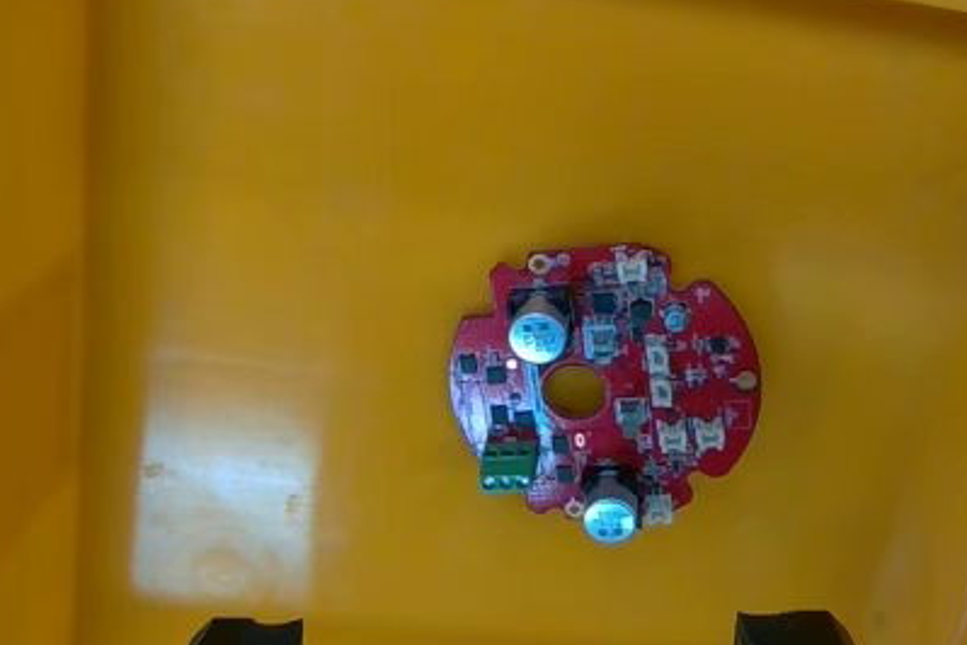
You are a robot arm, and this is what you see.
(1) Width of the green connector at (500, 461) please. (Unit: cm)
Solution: 1.7 centimetres
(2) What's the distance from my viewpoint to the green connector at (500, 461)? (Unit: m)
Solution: 0.284 metres
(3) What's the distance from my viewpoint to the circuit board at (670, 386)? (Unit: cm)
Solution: 27.6 centimetres
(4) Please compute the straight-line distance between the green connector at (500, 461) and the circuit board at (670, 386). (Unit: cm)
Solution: 5.6 centimetres
